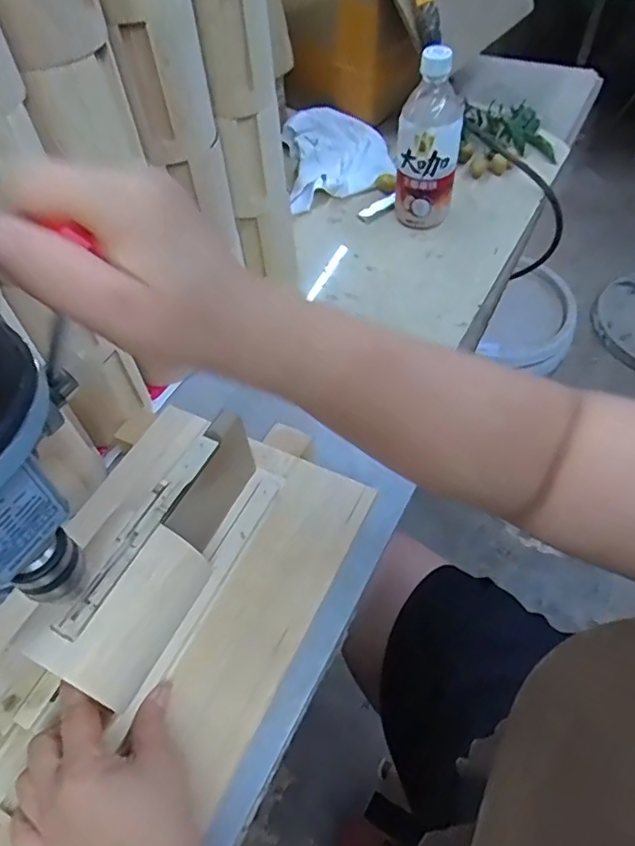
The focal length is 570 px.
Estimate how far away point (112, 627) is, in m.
0.331
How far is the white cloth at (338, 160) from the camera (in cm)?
75.6
